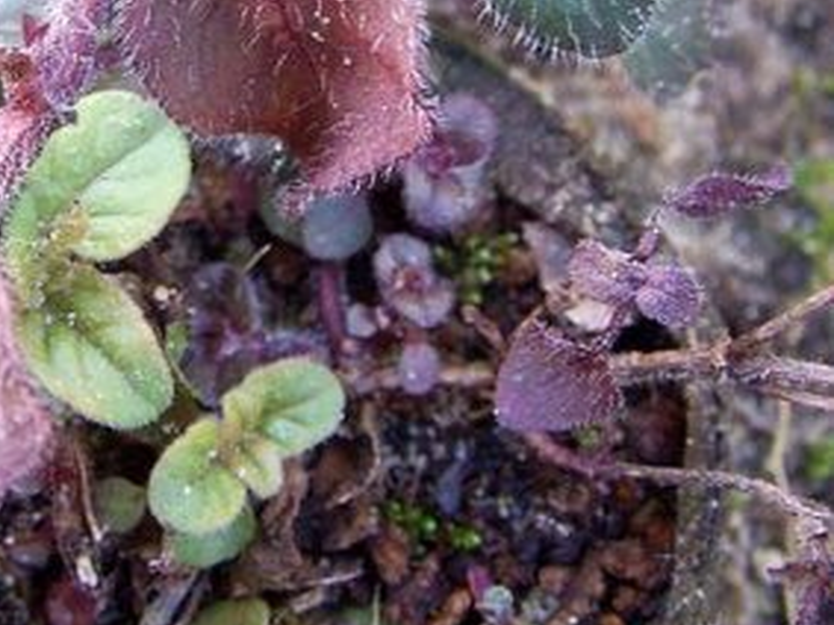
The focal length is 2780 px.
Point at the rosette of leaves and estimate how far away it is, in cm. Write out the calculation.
Location: (243, 452)
Edges: (169, 532), (325, 367)
Apparent size = sqrt((325 - 169)**2 + (532 - 367)**2) = 227 px
True size ~ 1.9 cm
Depth = focal length * true size / apparent size = 2780 * 1.9 / 227 = 23.3 cm
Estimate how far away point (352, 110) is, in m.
0.224
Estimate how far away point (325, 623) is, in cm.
24.5
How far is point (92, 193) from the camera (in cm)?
22.5
